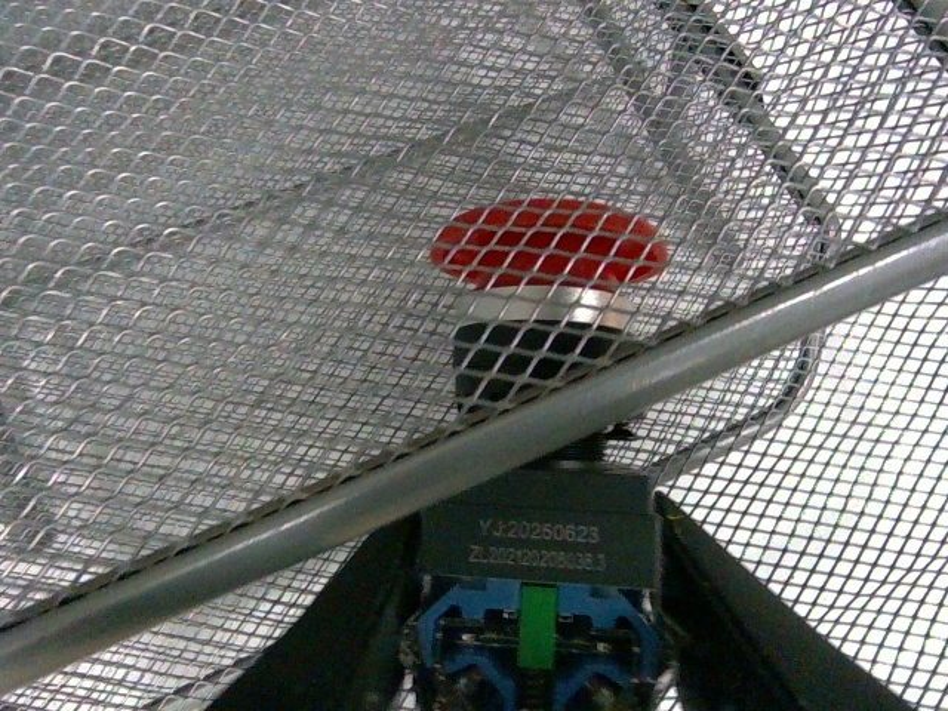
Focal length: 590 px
which direction should the robot hand go, and how much, to face the button straight on
In cm, please. Answer in JSON. Use signs: + is right and down.
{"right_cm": 0.2, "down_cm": -4.1}

